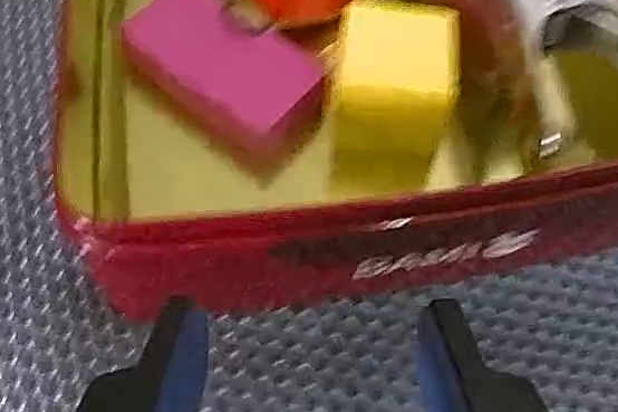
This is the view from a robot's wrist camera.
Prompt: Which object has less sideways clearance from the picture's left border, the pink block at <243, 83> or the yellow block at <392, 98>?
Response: the pink block

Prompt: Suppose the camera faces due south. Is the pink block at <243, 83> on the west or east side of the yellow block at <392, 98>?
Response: east

